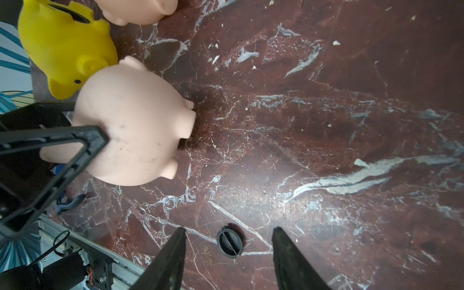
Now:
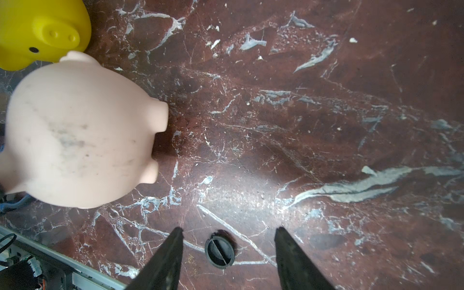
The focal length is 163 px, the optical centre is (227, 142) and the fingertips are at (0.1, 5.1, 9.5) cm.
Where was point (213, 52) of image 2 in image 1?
[214, 66]
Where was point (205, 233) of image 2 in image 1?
[217, 227]
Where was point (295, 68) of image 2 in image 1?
[285, 73]
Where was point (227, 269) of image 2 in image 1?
[237, 259]
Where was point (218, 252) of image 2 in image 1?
[229, 243]
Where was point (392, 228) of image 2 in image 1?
[389, 218]
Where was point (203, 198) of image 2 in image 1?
[213, 195]
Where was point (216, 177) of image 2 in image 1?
[223, 176]
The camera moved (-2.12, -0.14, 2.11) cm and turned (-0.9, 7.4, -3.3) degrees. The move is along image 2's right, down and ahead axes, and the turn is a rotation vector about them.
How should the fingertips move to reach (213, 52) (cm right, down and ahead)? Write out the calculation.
Match in image 1: (214, 66)
Lens distortion: small
Corrected for the turn = (214, 66) rotated by (0.9, -7.4, 3.3) degrees = (197, 60)
Disparity in x = 197 - 213 = -16 px
Pixels from centre = 197 - 227 = -30 px
Depth = (focal length * move right - pixels from centre * move ahead) / disparity = (163 * (-2.12) - (-30) * 2.11) / (-16) = (-345.56 - (-63.3)) / (-16) = -282.26 / (-16) = 17.6 cm
Right of the camera ~ -1.6 cm
Down from the camera ~ -9.1 cm
Offset = (right, down, depth) - fingertips = (-1.6, -9.1, 17.6) - (0.1, 5.1, 9.5) = (-1.7, -14.2, 8.1) cm
Between the fingers? no
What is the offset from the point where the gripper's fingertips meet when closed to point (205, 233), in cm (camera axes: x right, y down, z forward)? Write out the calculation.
Match in image 1: (217, 227)
Lens distortion: small
Corrected for the turn = (217, 227) rotated by (0.9, -7.4, 3.3) degrees = (191, 224)
Disparity in x = 191 - 205 = -14 px
Pixels from centre = 191 - 227 = -36 px
Depth = (focal length * move right - pixels from centre * move ahead) / disparity = (163 * (-2.12) - (-36) * 2.11) / (-14) = (-345.56 - (-75.96)) / (-14) = -269.6 / (-14) = 19.3 cm
Right of the camera ~ -2.7 cm
Down from the camera ~ 10.0 cm
Offset = (right, down, depth) - fingertips = (-2.7, 10.0, 19.3) - (0.1, 5.1, 9.5) = (-2.8, 4.9, 9.8) cm
Between the fingers? no
